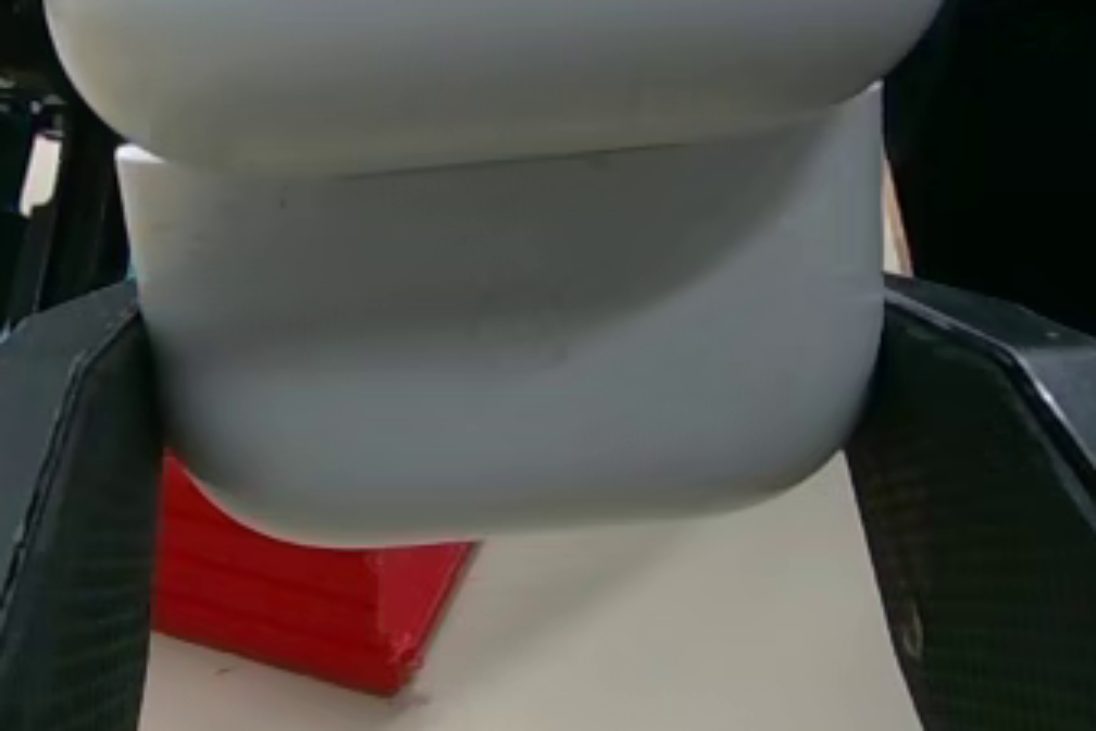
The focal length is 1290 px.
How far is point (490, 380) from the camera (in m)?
0.086
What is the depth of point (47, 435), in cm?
7.4
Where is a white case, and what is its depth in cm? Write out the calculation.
Position in the image: (510, 128)
Edge pixels: (124, 198), (879, 108)
Size in the image = √((879 - 124)² + (198 - 108)²) = 760 px
Actual size ≈ 4.9 cm
Depth = focal length × actual size / size in the image = 1290 × 4.9 / 760 = 8.3 cm
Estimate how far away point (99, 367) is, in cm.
8.3
